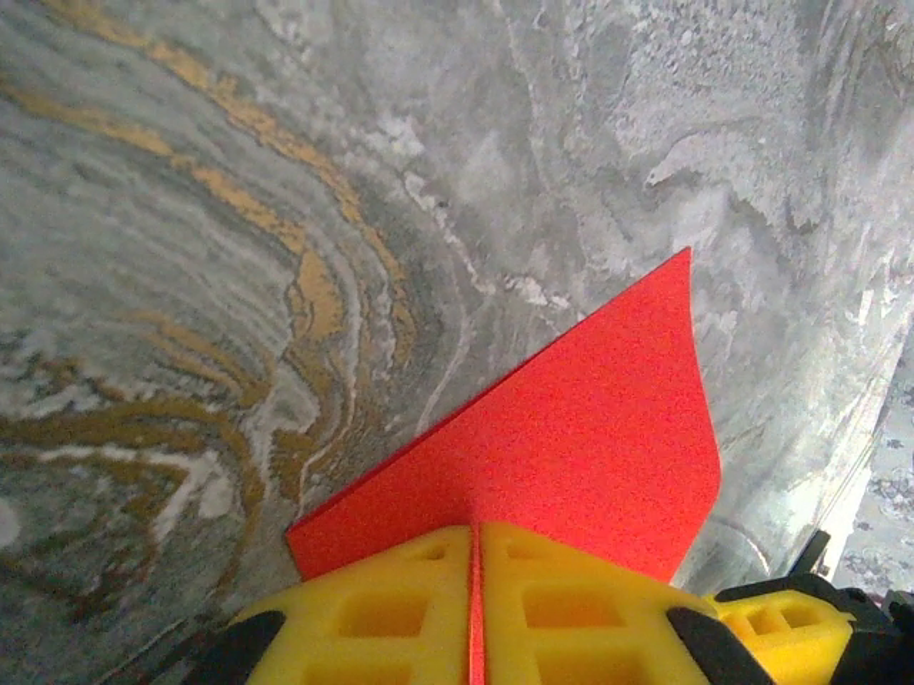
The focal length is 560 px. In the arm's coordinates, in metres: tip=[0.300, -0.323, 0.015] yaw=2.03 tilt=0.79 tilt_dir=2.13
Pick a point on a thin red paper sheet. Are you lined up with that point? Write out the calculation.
Thin red paper sheet: pixel (589, 450)
Going straight down, the gripper lands at: (465, 549)
Offset right in the picture: about 0.034 m
Offset up in the picture: about 0.005 m
Picture right, in the arm's axes = (cos(yaw), sin(yaw)) = (cos(2.03), sin(2.03)) = (-0.443, 0.896)
Picture up, in the arm's axes = (-sin(yaw), cos(yaw)) = (-0.896, -0.443)
Move = offset right * picture right + offset up * picture up = 0.034 * (-0.443, 0.896) + 0.005 * (-0.896, -0.443) = (-0.020, 0.028) m
Target = tip + move = (0.300, -0.323) + (-0.020, 0.028) = (0.280, -0.295) m
Length of the move = sqrt((-0.020)^2 + 0.028^2) = 0.034 m
Lined up (within 0.02 m)? 0.034 >= 0.02, so no
